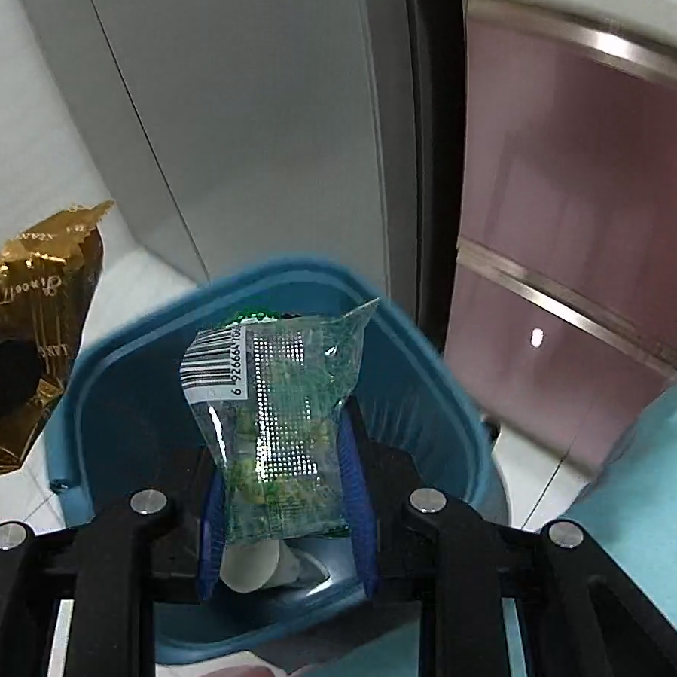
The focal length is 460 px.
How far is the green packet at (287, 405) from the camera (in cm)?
12.1
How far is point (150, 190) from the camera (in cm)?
100.6
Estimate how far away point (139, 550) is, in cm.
6.3
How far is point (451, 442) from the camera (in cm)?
20.2
